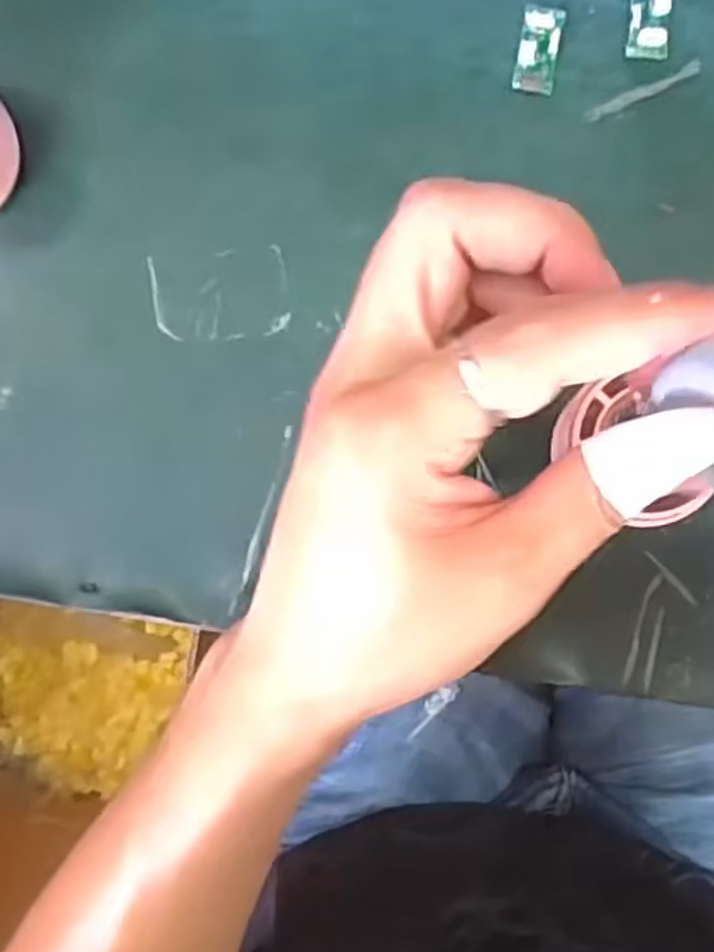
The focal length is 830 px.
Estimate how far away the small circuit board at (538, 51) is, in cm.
31.5
